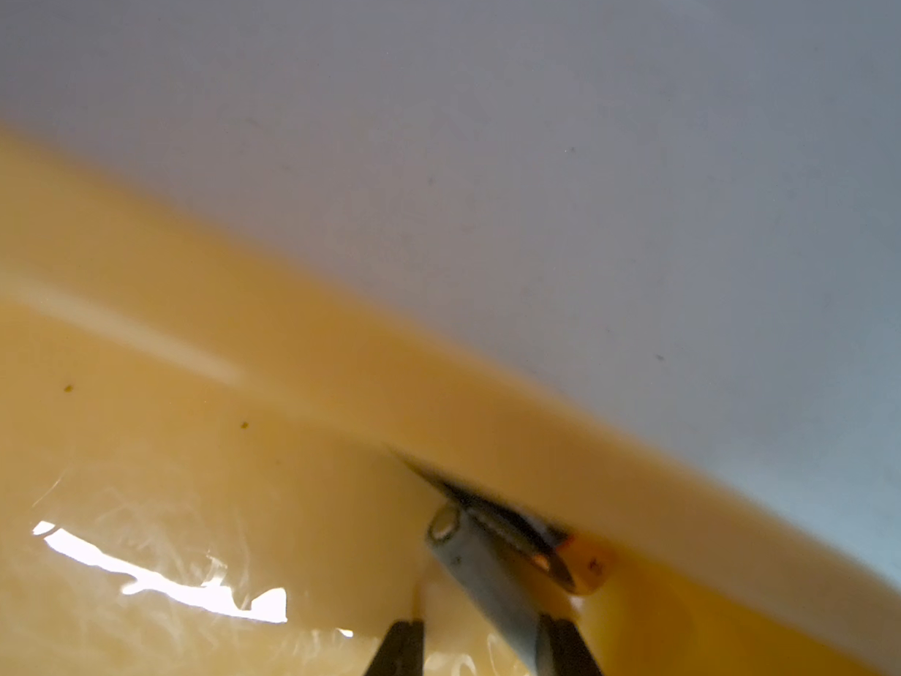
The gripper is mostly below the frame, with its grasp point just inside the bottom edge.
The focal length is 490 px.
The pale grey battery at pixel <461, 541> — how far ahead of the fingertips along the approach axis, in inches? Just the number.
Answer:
0.3
